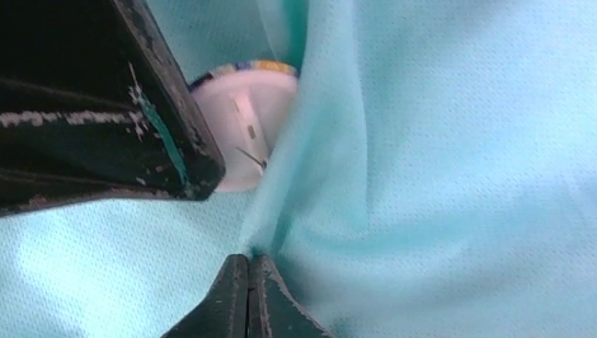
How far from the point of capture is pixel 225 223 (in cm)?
15.2

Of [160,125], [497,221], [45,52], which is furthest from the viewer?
[497,221]

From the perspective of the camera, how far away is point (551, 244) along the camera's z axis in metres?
0.143

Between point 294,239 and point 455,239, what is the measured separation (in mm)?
42

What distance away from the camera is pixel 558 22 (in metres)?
0.154

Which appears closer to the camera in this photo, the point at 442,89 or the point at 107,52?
the point at 107,52

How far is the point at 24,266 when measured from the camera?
15.5cm

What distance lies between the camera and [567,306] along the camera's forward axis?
14.0 cm

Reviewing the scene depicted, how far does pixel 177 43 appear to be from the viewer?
0.526 feet

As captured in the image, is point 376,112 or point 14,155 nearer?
point 14,155

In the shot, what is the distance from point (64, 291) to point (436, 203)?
10.7 centimetres

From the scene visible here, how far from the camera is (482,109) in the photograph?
0.152 m

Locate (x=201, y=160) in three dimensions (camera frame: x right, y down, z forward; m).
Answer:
(-0.023, -0.002, 0.127)

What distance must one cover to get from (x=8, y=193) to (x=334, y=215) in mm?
79

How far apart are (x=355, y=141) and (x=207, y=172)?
0.040m

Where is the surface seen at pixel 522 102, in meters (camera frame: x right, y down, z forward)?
(0.059, -0.017, 0.152)

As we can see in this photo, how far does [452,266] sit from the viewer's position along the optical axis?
0.143 metres

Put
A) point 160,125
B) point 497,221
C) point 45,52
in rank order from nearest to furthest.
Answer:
point 45,52 < point 160,125 < point 497,221

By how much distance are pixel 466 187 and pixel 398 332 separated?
42mm

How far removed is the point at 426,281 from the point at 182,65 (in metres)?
0.090

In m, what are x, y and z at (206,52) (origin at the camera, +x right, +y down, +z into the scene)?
(-0.027, -0.033, 0.159)

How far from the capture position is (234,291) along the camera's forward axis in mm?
112

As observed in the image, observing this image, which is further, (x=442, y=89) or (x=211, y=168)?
(x=442, y=89)
